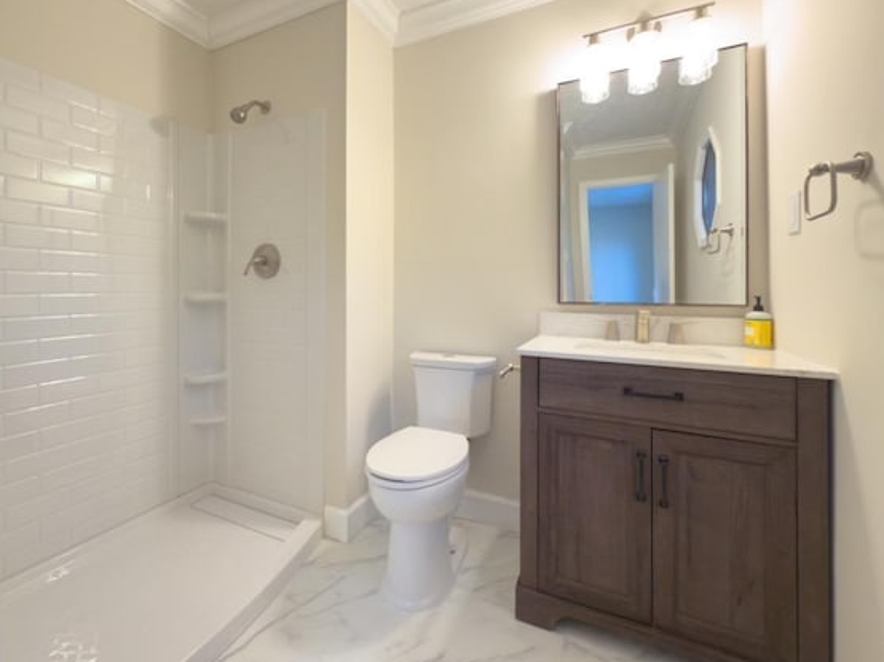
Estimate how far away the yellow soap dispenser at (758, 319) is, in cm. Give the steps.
Edge pixels: (759, 295), (759, 348)
Actual span ≈ 17.9 cm
Span in the image = 348 - 295 = 53 px
Focal length ≈ 440 px
Depth = focal length * actual span / span in the image = 440 * 17.9 / 53 = 148.6 cm
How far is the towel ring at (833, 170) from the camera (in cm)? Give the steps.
Edge pixels: (802, 191), (872, 171)
Actual span ≈ 15.6 cm
Span in the image = sqrt((872 - 802)^2 + (191 - 171)^2) = 73 px
Depth = focal length * actual span / span in the image = 440 * 15.6 / 73 = 94.0 cm
